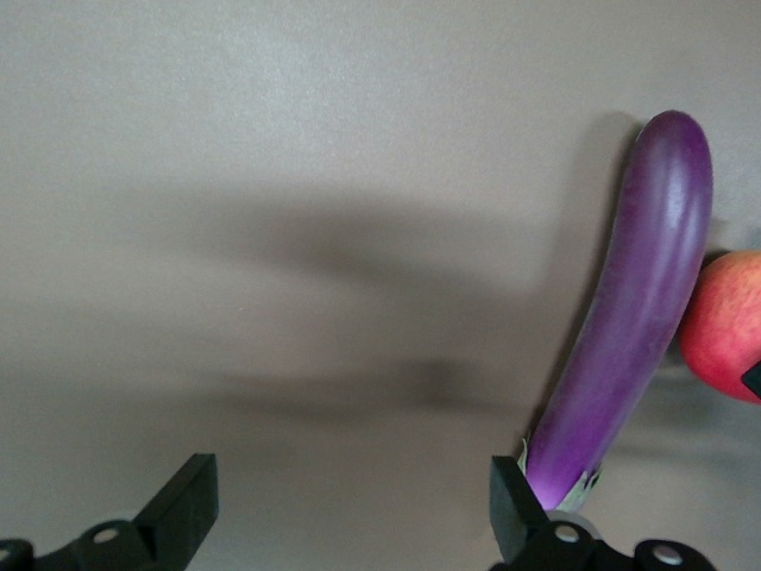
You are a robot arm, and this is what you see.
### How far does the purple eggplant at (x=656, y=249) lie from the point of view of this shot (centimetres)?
20.5 cm

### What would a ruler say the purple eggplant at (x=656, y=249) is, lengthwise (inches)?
7.6 in

